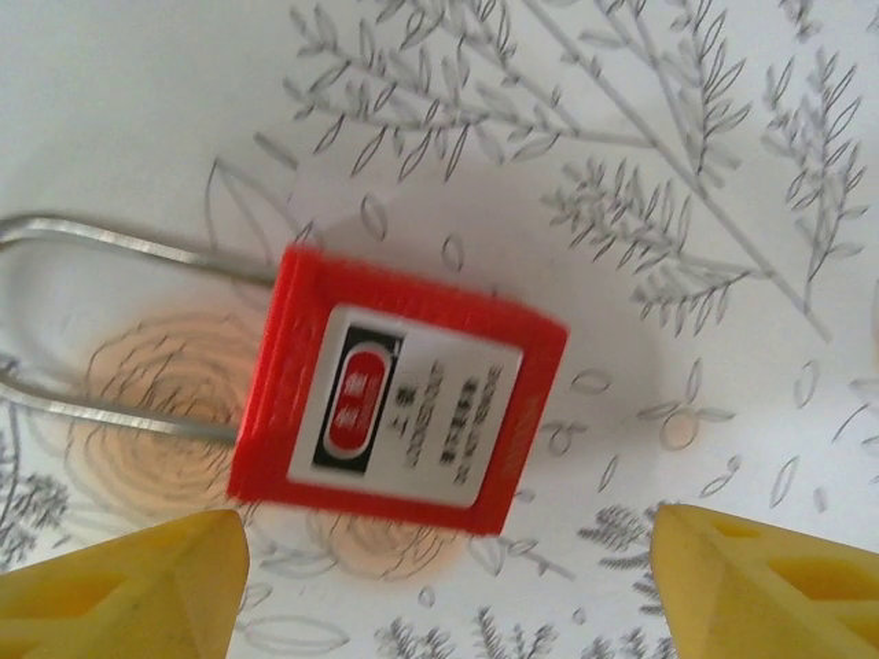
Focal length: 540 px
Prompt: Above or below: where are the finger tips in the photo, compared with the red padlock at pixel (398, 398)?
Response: Below

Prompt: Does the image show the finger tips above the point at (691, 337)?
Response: No

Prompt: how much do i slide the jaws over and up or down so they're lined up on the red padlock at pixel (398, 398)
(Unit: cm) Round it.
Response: Left 1 centimetre and up 3 centimetres

